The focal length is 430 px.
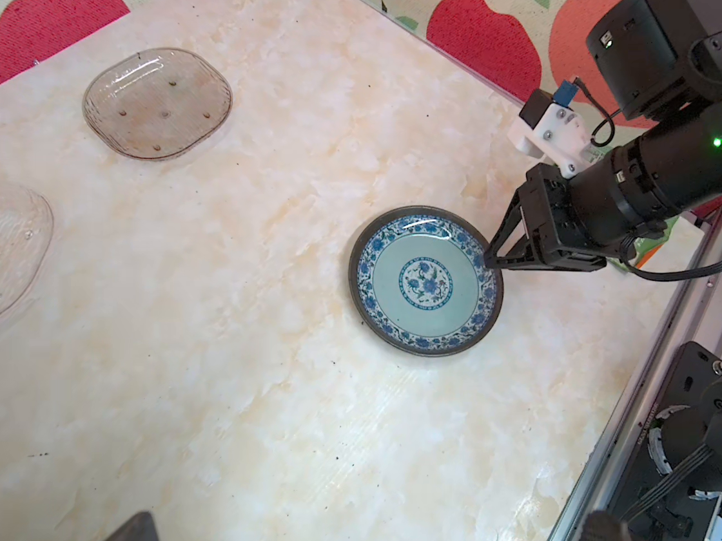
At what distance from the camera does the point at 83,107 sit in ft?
1.549

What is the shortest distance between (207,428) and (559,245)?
309 mm

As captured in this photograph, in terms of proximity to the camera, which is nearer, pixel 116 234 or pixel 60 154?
pixel 116 234

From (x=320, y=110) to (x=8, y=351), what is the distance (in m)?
0.381

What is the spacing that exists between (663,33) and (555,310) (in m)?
0.247

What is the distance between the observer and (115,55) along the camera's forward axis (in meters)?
0.538

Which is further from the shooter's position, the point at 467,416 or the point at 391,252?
the point at 391,252

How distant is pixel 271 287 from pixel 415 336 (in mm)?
144

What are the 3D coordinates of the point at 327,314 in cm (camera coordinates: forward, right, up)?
(41.1, -3.1, -4.0)

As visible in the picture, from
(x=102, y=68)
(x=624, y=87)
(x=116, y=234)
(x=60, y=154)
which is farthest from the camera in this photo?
(x=102, y=68)

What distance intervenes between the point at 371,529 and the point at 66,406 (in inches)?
10.52

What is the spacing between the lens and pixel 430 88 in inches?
21.73

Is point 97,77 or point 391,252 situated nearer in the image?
point 391,252

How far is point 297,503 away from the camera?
1.111 ft

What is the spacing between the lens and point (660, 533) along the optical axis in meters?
0.340

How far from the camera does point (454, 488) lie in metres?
0.351

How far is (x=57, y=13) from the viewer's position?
1.759 ft

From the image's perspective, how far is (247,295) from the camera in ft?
1.356

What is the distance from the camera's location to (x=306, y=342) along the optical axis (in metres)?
0.397

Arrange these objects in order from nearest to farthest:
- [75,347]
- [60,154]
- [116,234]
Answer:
[75,347] → [116,234] → [60,154]

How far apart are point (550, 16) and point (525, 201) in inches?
12.55

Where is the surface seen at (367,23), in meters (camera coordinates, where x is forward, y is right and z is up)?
(0.598, 0.010, 0.312)

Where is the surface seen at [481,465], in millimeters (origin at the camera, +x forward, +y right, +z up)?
(360, 103, -156)
